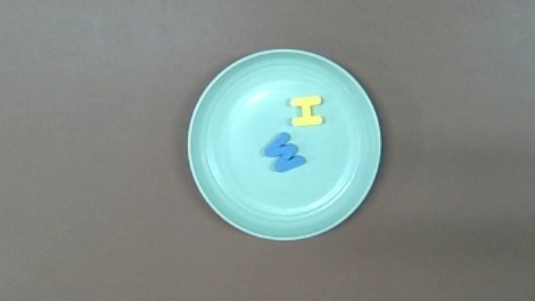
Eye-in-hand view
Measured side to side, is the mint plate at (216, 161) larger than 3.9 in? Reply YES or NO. YES
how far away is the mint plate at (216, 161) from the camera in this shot about 0.604 m
